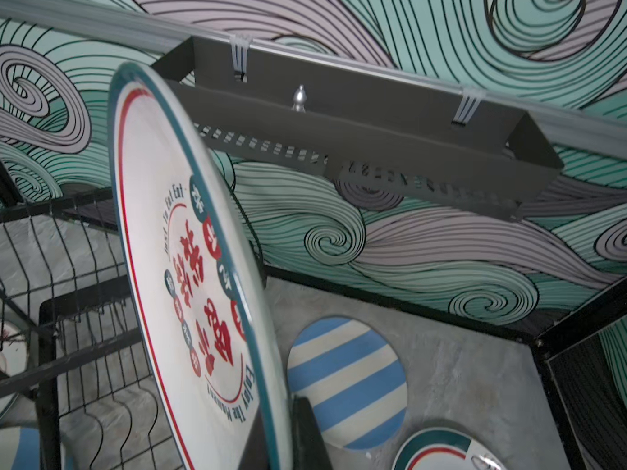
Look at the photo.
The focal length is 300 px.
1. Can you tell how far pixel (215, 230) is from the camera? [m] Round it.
0.06 metres.
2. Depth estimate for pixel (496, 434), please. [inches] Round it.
20 inches.
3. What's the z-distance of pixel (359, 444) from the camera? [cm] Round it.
45 centimetres.
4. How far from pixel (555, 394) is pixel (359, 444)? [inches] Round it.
16 inches.
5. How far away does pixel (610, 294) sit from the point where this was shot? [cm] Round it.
57 centimetres.
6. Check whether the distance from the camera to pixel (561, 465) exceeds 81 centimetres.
Nope.
